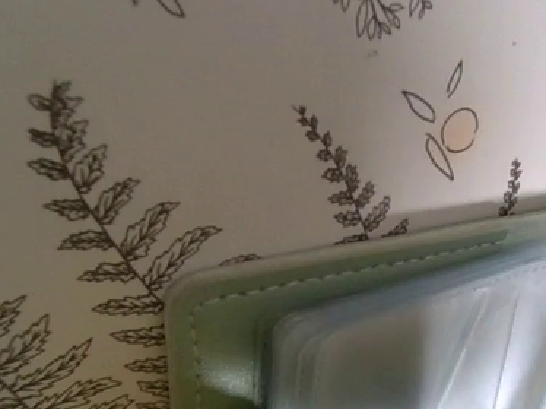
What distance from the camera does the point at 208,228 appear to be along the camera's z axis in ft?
0.247

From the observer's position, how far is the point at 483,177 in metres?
0.092

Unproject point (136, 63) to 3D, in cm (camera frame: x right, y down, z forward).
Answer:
(-1.4, -1.5, 6.3)

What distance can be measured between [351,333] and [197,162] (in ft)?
0.118

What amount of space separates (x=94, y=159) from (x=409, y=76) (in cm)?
4.2

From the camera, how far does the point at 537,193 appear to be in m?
0.100

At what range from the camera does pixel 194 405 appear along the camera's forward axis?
0.282ft

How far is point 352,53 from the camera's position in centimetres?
7.3

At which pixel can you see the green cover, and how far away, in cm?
(222, 322), 8.2 cm

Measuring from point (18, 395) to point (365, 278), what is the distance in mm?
51

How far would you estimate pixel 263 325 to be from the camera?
0.278 feet

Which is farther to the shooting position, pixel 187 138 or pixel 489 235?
pixel 489 235

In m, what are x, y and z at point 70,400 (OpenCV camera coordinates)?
(-0.027, 0.026, 0.078)

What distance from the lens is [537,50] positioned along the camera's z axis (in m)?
0.085

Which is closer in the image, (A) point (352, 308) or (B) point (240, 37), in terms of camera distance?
(B) point (240, 37)

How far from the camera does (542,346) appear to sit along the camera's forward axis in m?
0.114
